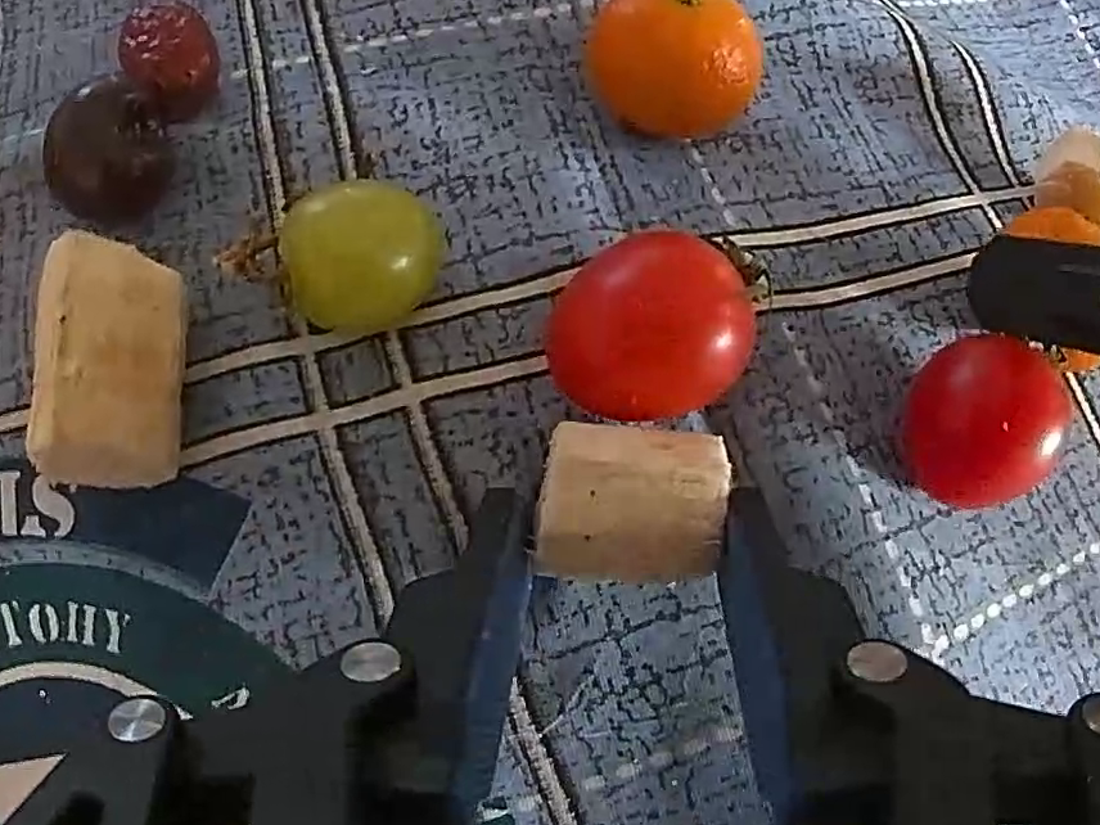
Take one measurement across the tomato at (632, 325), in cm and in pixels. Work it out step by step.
True size: about 3.4 cm
Endpoints: (546, 325), (756, 325)
Apparent size = 756 - 546 = 210 px
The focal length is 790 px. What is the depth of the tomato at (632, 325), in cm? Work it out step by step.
Depth = focal length * true size / apparent size = 790 * 3.4 / 210 = 12.8 cm
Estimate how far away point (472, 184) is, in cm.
15.3
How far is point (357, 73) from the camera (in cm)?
15.9
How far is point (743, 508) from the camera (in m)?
0.111
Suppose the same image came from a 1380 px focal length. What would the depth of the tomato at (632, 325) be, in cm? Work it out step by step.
Depth = focal length * true size / apparent size = 1380 * 3.4 / 210 = 22.3 cm
